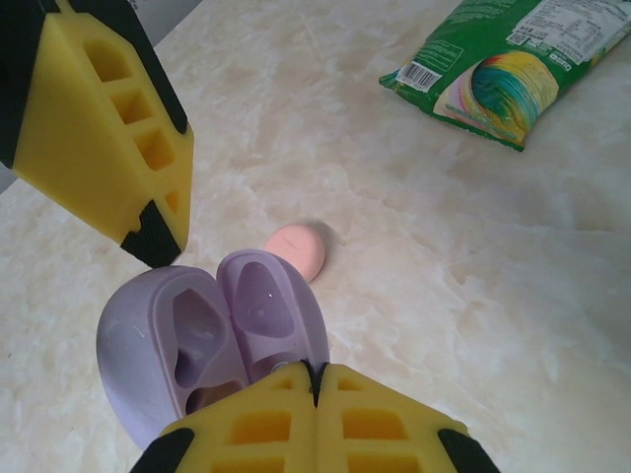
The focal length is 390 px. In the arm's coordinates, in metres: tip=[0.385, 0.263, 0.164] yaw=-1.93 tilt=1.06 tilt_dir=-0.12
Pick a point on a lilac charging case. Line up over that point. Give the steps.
Lilac charging case: pixel (187, 345)
Where the gripper would land: (420, 440)
Error right in the image: about -0.021 m
Error up in the image: about 0.006 m
Image right, in the arm's axes = (cos(yaw), sin(yaw)) = (cos(-1.93), sin(-1.93)) = (-0.352, -0.936)
Image up, in the arm's axes = (-sin(yaw), cos(yaw)) = (0.936, -0.352)
Move = error right * image right + error up * image up = -0.021 * (-0.352, -0.936) + 0.006 * (0.936, -0.352) = (0.013, 0.018) m
New position = tip + move = (0.385, 0.263) + (0.013, 0.018) = (0.398, 0.281) m
Distance to move = sqrt(0.013^2 + 0.018^2) = 0.022 m
Already lined up (within 0.02 m)? 0.022 >= 0.02, so no
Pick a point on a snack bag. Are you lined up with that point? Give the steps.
Snack bag: pixel (513, 59)
Where the gripper would land: (420, 440)
Error right in the image: about 0.104 m
Error up in the image: about 0.231 m
Image right, in the arm's axes = (cos(yaw), sin(yaw)) = (cos(-1.93), sin(-1.93)) = (-0.352, -0.936)
Image up, in the arm's axes = (-sin(yaw), cos(yaw)) = (0.936, -0.352)
Move = error right * image right + error up * image up = 0.104 * (-0.352, -0.936) + 0.231 * (0.936, -0.352) = (0.180, -0.179) m
New position = tip + move = (0.385, 0.263) + (0.180, -0.179) = (0.565, 0.084) m
Distance to move = sqrt(0.180^2 + (-0.179)^2) = 0.254 m
Lined up (within 0.02 m)? 0.254 >= 0.02, so no
